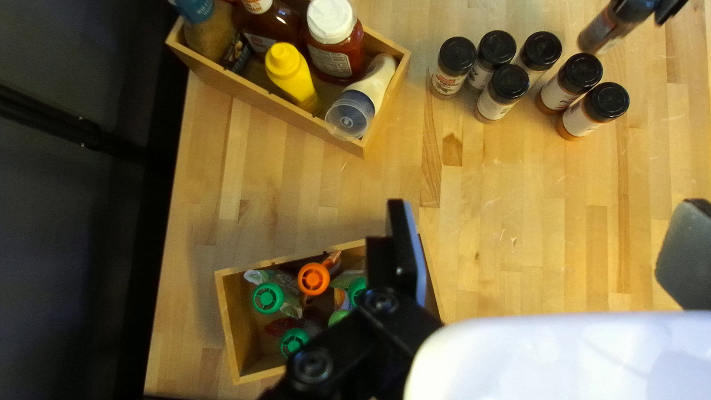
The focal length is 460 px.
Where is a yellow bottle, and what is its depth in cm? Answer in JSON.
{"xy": [285, 63], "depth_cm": 51.6}
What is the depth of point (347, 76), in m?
0.618
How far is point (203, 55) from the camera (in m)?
0.569
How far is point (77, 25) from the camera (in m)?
0.678
